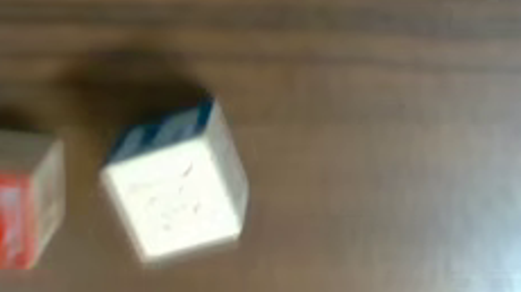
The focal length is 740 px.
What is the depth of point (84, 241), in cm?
23.9
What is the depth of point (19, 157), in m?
0.208
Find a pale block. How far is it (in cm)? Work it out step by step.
Location: (175, 182)
Edge pixels: (154, 123), (197, 247)
Span in the image = √((197 - 154)² + (247 - 123)²) = 131 px
Physical span ≈ 3.7 cm
Distance from the camera = focal length · physical span / span in the image = 740 · 3.7 / 131 = 20.9 cm
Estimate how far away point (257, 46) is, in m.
0.204
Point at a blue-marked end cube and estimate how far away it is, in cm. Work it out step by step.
Location: (175, 127)
Edge pixels: (115, 149), (211, 115)
Span in the image = √((211 - 115)² + (149 - 115)²) = 102 px
Physical span ≈ 2.9 cm
Distance from the camera = focal length · physical span / span in the image = 740 · 2.9 / 102 = 21.0 cm
